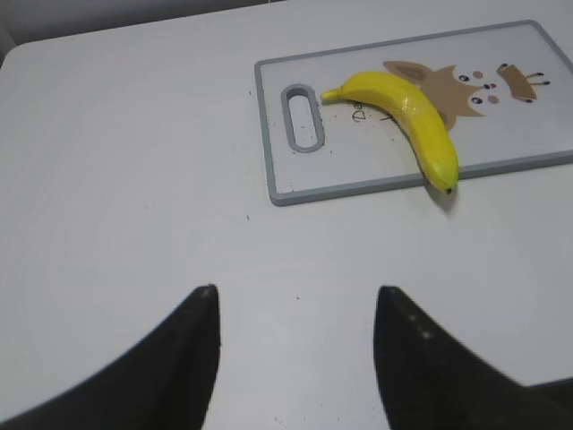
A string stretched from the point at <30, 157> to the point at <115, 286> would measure 0.222 m.
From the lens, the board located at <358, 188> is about 0.434 m away.
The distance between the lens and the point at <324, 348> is 0.351 m.
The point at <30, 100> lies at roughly 0.577 m from the camera.
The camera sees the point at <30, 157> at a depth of 0.514 m.
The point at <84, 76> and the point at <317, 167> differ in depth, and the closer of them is the point at <317, 167>.
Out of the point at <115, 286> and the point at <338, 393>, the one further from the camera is the point at <115, 286>.
